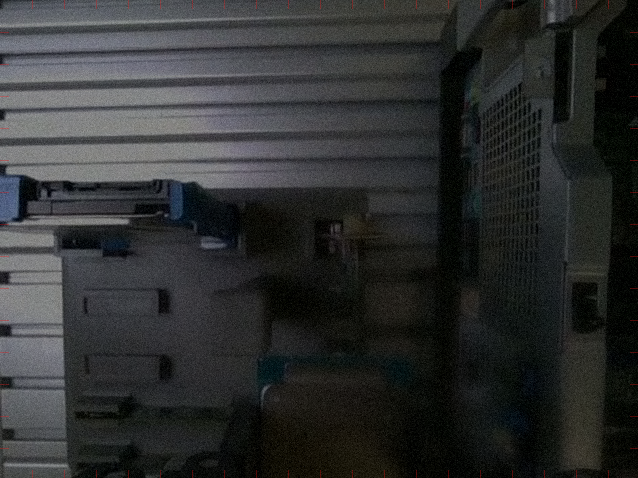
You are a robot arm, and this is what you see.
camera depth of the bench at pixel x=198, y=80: 37.2 cm
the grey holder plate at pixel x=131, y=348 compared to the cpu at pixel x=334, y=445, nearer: the cpu
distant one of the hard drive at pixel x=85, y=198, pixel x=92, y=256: pixel x=92, y=256
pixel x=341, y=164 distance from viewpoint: 37.1 cm
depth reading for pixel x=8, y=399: 36.8 cm
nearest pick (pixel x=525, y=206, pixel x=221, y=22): pixel x=525, y=206
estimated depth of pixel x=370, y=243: 37.4 cm
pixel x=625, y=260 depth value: 35.7 cm
